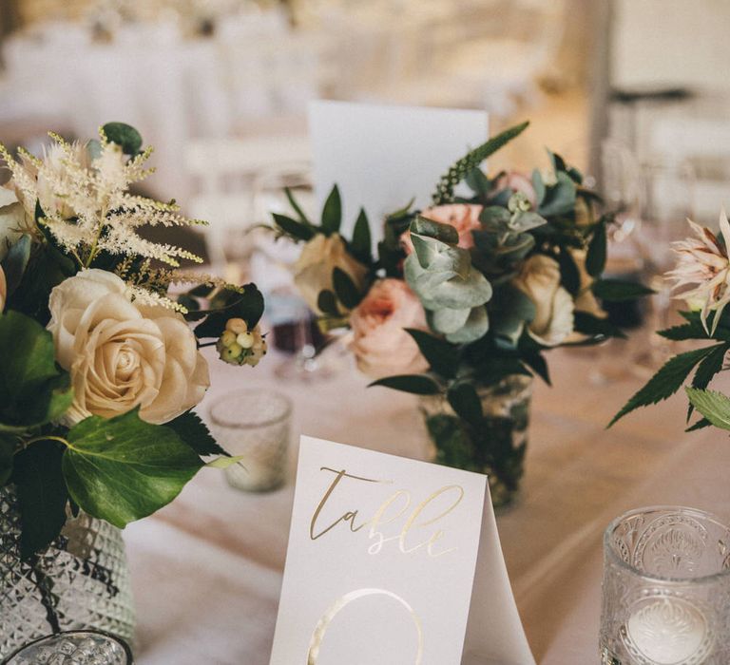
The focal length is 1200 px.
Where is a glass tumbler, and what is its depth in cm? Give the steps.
Pixel: (73, 650)
Edge pixels: (3, 661), (128, 648)
Size in the image = sqrt((128 - 3)**2 + (661 - 648)**2) = 126 px
Actual size ~ 6.9 cm
Depth = focal length * actual size / size in the image = 1200 * 6.9 / 126 = 65.7 cm
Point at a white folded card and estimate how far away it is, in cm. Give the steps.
Pixel: (387, 154)
Edge pixels: (315, 167), (486, 133)
Size in the image = sqrt((486 - 315)**2 + (167 - 133)**2) = 174 px
Actual size ~ 14.2 cm
Depth = focal length * actual size / size in the image = 1200 * 14.2 / 174 = 97.9 cm
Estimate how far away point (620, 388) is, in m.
1.068
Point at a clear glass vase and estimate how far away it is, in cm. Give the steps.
Pixel: (486, 437)
Edge pixels: (477, 388), (500, 506)
Size in the image = sqrt((500 - 477)**2 + (506 - 388)**2) = 120 px
Actual size ~ 8.5 cm
Depth = focal length * actual size / size in the image = 1200 * 8.5 / 120 = 85.0 cm
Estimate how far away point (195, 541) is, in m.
0.853
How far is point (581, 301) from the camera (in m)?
0.827
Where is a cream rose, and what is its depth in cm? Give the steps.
Pixel: (123, 351)
Edge pixels: (52, 292), (193, 406)
Size in the image = sqrt((193 - 52)**2 + (406 - 292)**2) = 181 px
Actual size ~ 9.2 cm
Depth = focal length * actual size / size in the image = 1200 * 9.2 / 181 = 61.0 cm
